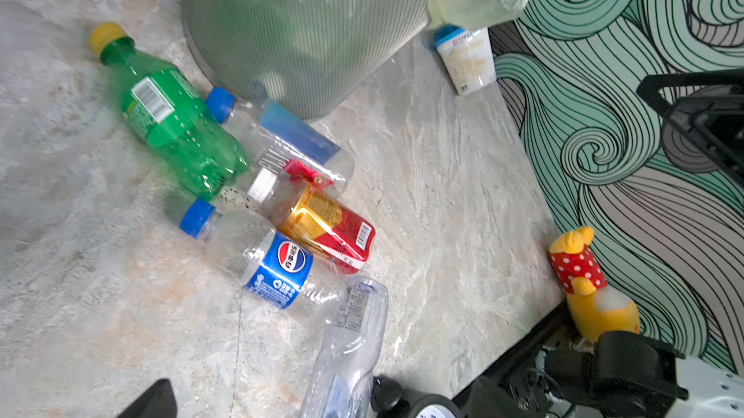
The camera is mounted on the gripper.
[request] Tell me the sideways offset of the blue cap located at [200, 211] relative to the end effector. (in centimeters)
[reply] Maybe 10 cm left.
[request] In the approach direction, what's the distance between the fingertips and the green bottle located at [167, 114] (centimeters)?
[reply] Still 21 cm.
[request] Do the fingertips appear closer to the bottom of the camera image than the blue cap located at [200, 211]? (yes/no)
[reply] Yes.
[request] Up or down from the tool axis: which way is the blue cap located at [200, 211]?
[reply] Move down.
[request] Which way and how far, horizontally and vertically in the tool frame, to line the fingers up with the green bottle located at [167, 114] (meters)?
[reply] It's 0.12 m left and 0.03 m up.
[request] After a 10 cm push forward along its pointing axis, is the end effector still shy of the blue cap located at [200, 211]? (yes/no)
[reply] yes
